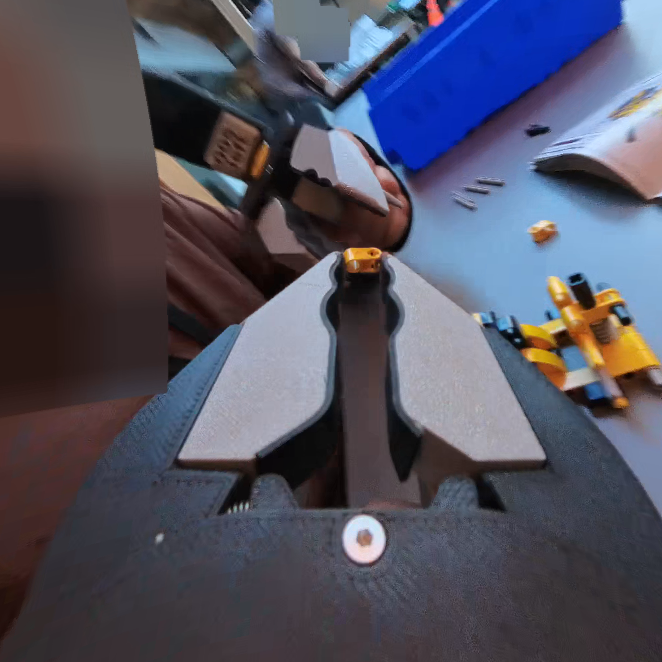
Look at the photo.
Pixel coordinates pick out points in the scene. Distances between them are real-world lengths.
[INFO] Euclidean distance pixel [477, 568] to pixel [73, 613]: 2.0 inches.
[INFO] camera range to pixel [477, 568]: 1.9 inches.
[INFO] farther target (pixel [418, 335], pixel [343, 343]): Pixel [343, 343].
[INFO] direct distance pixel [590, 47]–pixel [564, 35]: 1.4 inches.
